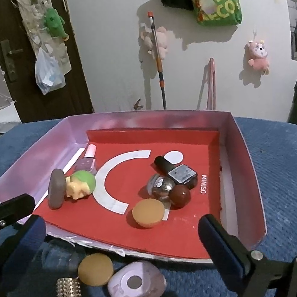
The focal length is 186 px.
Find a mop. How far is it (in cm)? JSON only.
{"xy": [158, 58], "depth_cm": 111.2}
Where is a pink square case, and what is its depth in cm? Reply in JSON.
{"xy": [136, 285], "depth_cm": 13.7}
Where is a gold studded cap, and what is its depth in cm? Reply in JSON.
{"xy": [68, 291], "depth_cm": 14.1}
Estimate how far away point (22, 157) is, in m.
0.271
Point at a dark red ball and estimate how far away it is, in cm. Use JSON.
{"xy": [179, 196], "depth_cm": 20.8}
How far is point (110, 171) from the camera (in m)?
0.305
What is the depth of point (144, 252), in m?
0.181
